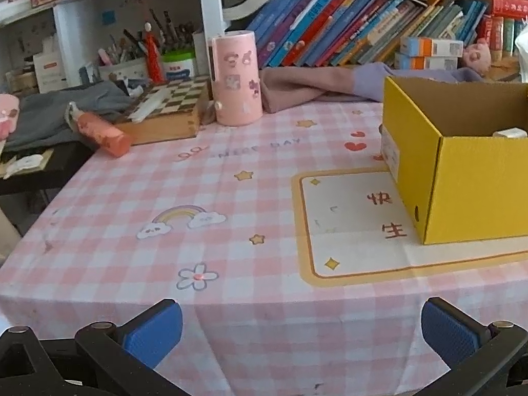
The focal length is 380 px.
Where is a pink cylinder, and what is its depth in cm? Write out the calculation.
Pixel: (236, 84)
Edge pixels: (212, 82), (259, 77)
Size in the image = sqrt((259 - 212)^2 + (82 - 77)^2) = 47 px
True size ≈ 8.2 cm
Distance from the camera = focal length * true size / size in the image = 380 * 8.2 / 47 = 66.3 cm
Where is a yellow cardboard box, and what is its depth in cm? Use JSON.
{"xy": [512, 179], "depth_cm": 32.9}
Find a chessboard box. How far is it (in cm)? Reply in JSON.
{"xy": [166, 110], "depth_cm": 62.5}
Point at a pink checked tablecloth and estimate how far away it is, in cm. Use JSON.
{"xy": [220, 210], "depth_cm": 44.1}
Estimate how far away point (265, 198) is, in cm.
45.8
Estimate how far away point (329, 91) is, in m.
0.757
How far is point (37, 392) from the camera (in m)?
0.056
